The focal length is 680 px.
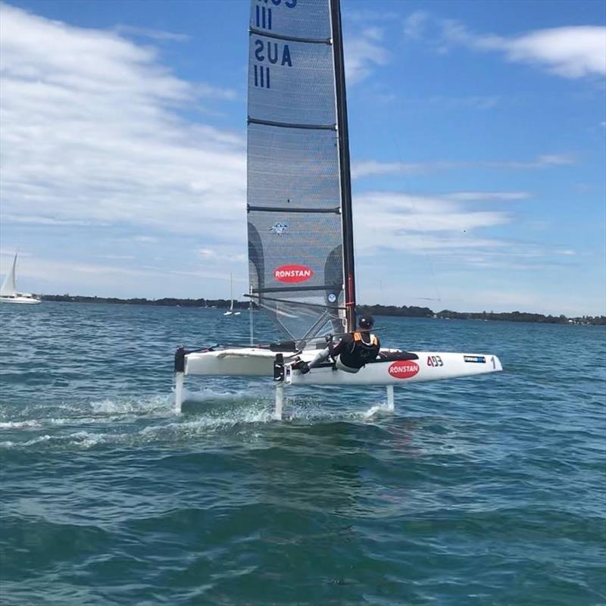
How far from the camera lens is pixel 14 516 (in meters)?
5.95

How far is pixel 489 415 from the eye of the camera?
12867mm

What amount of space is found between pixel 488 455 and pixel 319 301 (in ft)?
13.4

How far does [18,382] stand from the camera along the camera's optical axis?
43.9ft

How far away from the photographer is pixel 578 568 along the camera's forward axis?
223 inches

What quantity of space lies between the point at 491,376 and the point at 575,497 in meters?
12.6

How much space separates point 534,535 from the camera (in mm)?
6336

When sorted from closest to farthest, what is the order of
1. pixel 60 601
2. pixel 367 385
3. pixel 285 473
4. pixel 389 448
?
pixel 60 601
pixel 285 473
pixel 389 448
pixel 367 385

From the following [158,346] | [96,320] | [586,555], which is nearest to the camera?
[586,555]

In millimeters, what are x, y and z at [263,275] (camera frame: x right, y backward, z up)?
(-679, -11914, 482)

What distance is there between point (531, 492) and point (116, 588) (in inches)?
188

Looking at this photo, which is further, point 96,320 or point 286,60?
point 96,320

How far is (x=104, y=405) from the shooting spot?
37.0 feet

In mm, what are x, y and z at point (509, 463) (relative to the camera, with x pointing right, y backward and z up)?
(2709, -8977, -2102)

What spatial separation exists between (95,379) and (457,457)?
8.78m

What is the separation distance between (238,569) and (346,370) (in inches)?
229

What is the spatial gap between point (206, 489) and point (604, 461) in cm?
569

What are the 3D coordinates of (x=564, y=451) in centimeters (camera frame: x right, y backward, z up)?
(379, -991, -216)

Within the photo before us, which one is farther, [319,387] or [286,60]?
[319,387]

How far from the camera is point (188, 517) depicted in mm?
6195

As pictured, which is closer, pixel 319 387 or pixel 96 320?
pixel 319 387

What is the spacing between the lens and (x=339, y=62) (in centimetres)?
1173

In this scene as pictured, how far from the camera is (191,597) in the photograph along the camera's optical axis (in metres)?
4.73
